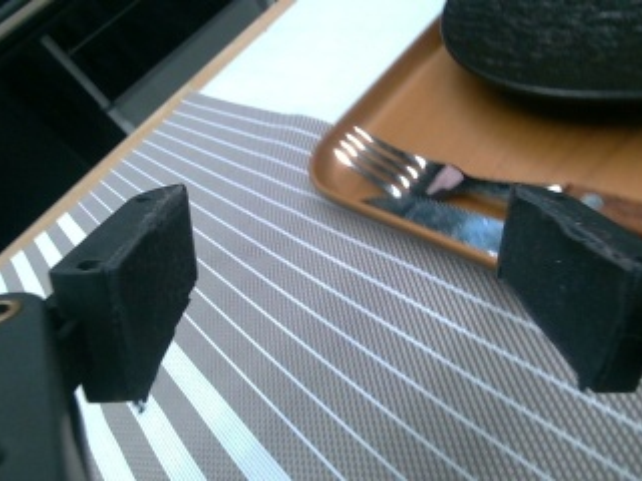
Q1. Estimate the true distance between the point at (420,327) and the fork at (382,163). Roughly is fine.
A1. 9 centimetres

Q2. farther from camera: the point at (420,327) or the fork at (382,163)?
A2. the fork at (382,163)

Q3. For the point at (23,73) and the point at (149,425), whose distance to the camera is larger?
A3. the point at (23,73)

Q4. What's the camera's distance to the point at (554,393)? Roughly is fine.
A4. 13 centimetres

